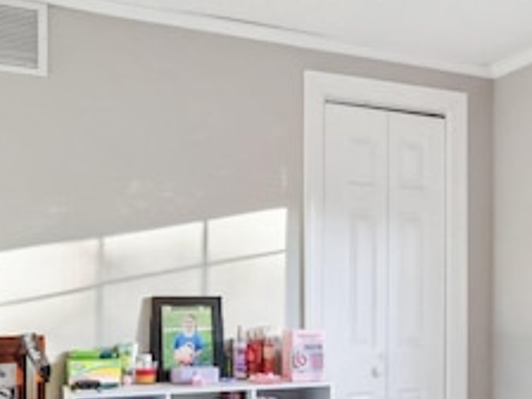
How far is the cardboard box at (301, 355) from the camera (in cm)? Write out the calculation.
Edge pixels: (304, 329), (304, 382)
True size ≈ 21.0 cm
Apparent size = 382 - 329 = 53 px
Focal length ≈ 700 px
Depth = focal length × true size / apparent size = 700 × 21.0 / 53 = 277.4 cm
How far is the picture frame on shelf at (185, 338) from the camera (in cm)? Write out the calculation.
Edge pixels: (167, 296), (167, 380)
True size ≈ 33.4 cm
Apparent size = 380 - 296 = 84 px
Depth = focal length × true size / apparent size = 700 × 33.4 / 84 = 278.3 cm
